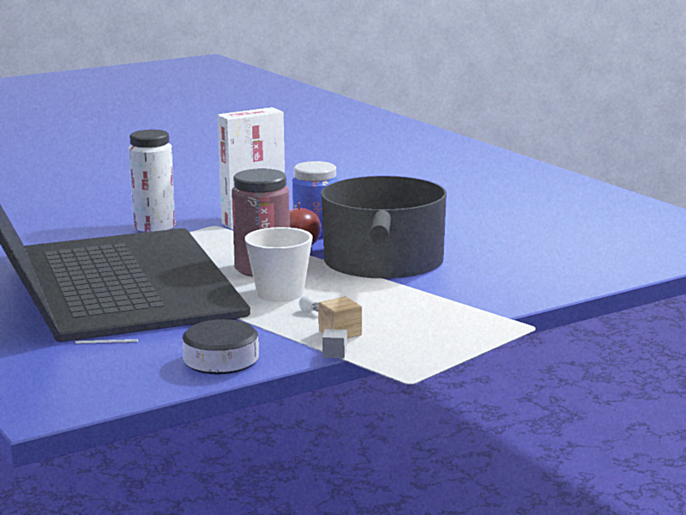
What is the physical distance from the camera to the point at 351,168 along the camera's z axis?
2304 mm

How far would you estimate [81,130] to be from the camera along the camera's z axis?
2594mm

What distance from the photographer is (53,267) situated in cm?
178.3

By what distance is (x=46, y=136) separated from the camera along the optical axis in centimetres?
255.0

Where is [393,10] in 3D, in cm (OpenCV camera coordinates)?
(14.8, -72.6, 395.0)

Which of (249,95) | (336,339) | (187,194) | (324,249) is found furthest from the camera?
(249,95)

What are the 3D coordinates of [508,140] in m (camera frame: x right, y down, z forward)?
(0.503, -0.356, 4.083)

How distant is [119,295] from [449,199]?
2.118 ft

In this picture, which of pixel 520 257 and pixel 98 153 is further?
pixel 98 153

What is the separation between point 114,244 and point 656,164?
2596 millimetres

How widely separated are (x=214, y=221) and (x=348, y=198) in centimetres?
24.5

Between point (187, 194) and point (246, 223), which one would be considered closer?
point (246, 223)

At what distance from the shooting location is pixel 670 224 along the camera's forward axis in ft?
6.519

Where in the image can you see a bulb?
(308, 304)

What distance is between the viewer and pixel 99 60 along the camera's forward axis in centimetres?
398.0

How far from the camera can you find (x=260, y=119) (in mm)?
1954

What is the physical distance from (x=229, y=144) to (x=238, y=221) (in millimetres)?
218

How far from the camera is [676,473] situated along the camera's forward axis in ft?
8.352
